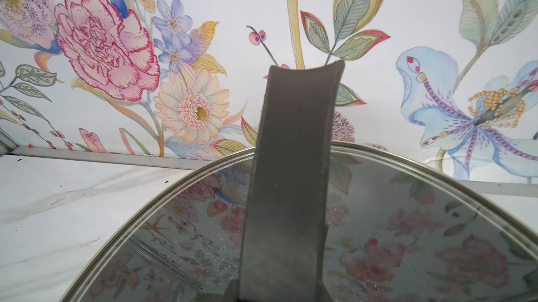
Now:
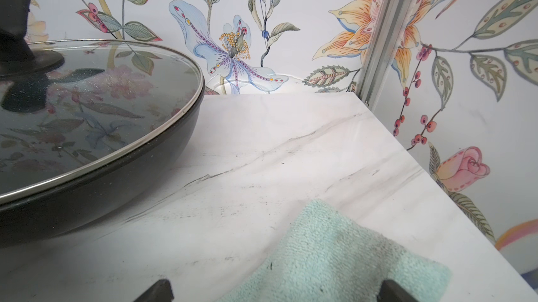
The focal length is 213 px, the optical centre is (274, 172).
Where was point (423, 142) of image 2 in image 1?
out of view
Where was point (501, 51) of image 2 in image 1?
out of view
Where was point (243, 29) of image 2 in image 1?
[535, 83]
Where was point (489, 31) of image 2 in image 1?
out of view
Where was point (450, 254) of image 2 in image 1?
out of view
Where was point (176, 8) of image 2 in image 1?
[410, 59]
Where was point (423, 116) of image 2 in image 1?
out of view
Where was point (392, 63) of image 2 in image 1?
out of view
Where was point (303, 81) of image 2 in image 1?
out of view
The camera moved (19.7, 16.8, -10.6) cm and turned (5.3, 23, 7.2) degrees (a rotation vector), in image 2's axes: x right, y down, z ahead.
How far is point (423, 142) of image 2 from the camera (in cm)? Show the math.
Match in image 1: out of view, so can't triangulate
Depth ≈ 35.5 cm
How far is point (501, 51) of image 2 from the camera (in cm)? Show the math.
Match in image 1: out of view, so can't triangulate
Depth ≈ 24.7 cm
